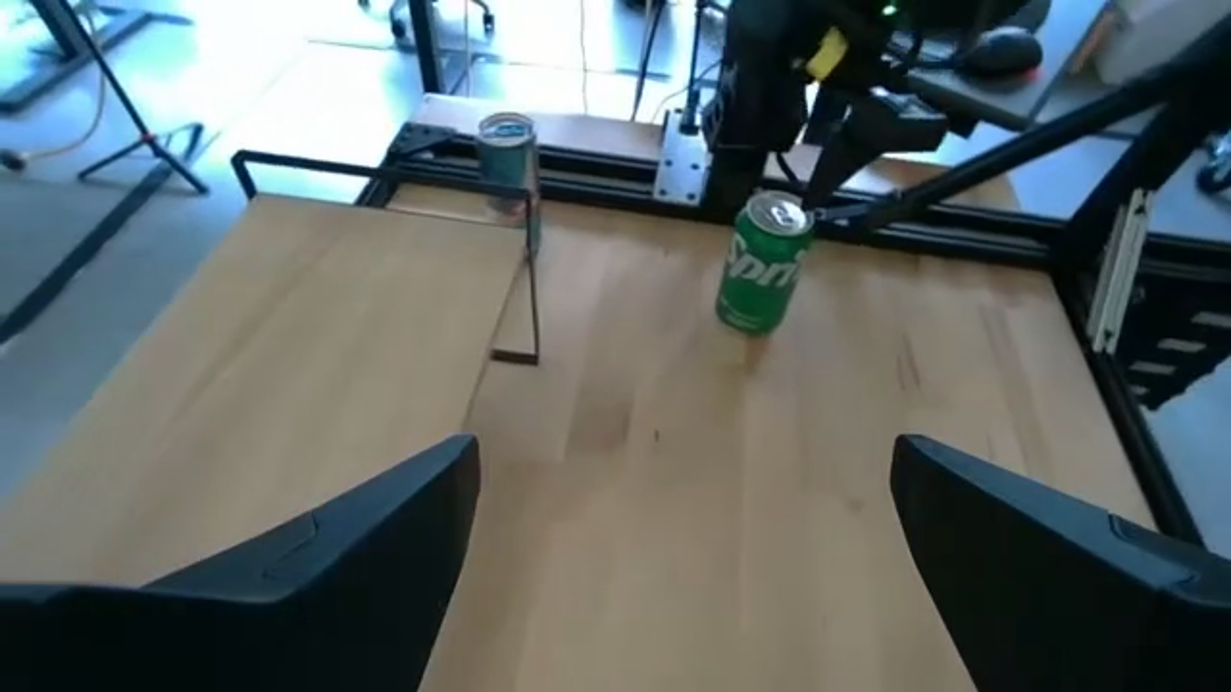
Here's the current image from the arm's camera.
Determine whether the green can @ (772, 239) is wider than 4 centimetres. Reply YES or NO.
Answer:
YES
How big is the green can @ (772, 239) along its longest side? No need to be exact.
Answer:
~13 centimetres
Estimate the camera's range to the slim can @ (506, 127). No need to be exact.
Answer:
~53 centimetres
